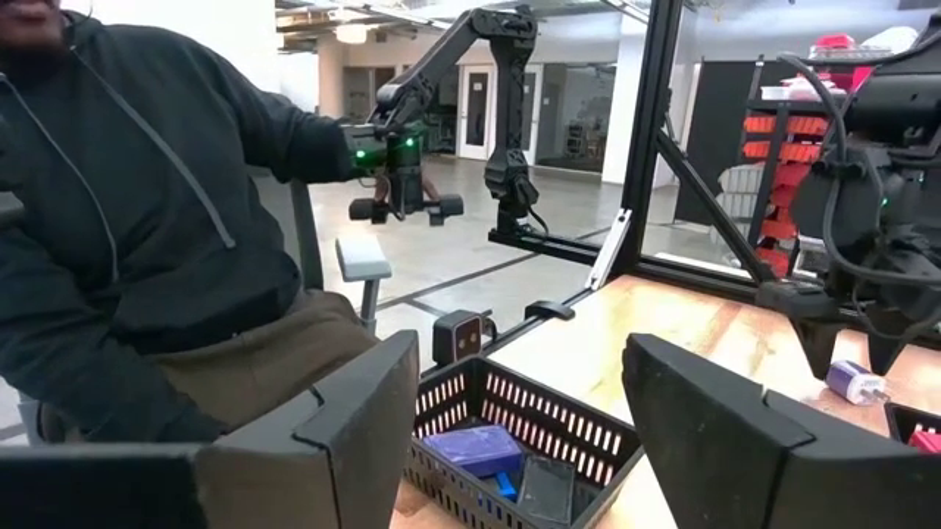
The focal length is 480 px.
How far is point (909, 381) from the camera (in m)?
0.501
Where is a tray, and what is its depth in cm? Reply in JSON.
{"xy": [475, 394], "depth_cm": 38.7}
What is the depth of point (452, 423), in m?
0.377
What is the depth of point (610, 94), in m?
4.473
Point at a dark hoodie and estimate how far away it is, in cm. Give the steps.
Position in the image: (149, 269)
Edge pixels: (32, 395), (220, 57)
Apparent size = √((220 - 32)² + (395 - 57)²) = 387 px
True size ≈ 36.4 cm
Depth = focal length · true size / apparent size = 480 · 36.4 / 387 = 45.1 cm
